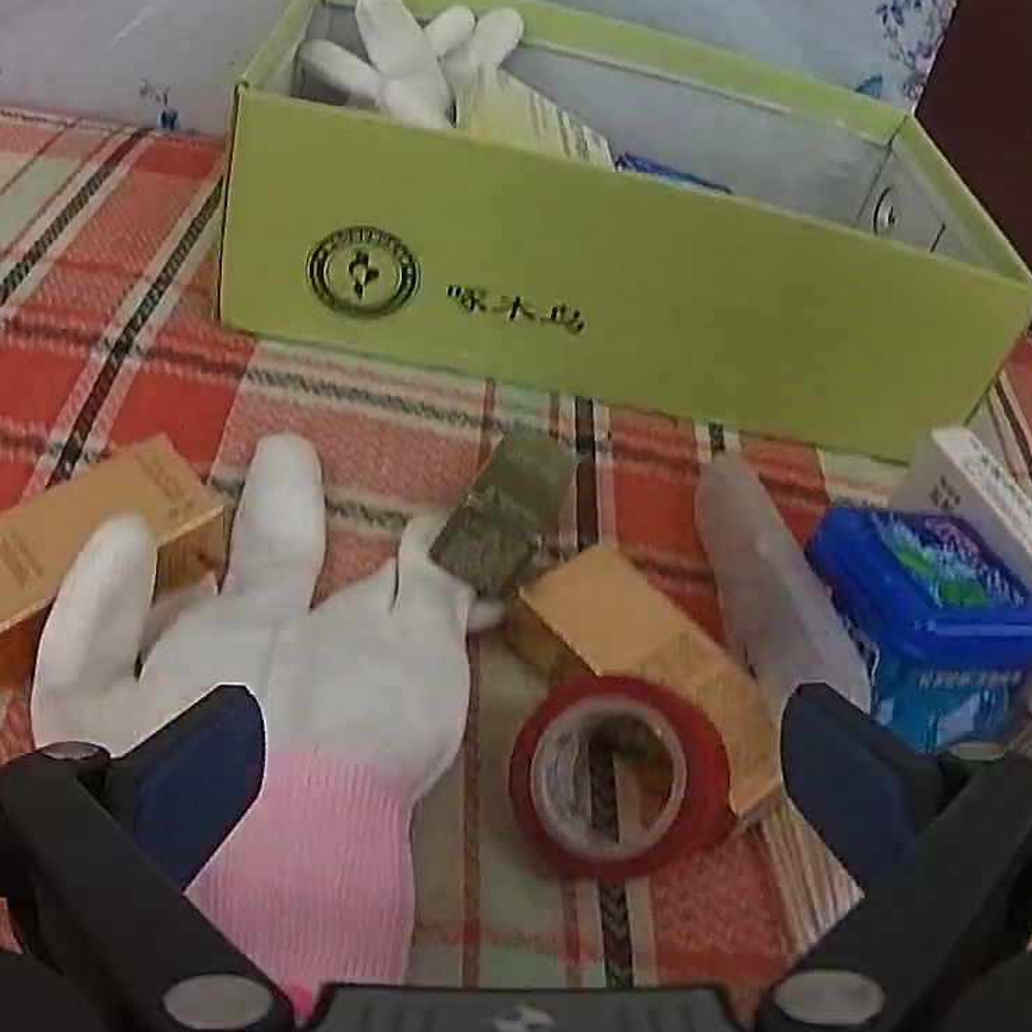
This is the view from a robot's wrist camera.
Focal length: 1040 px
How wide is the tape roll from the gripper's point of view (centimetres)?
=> approximately 4.9 cm
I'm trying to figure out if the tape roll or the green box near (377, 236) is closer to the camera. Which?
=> the tape roll
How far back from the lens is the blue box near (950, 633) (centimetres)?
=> approximately 22.7 cm
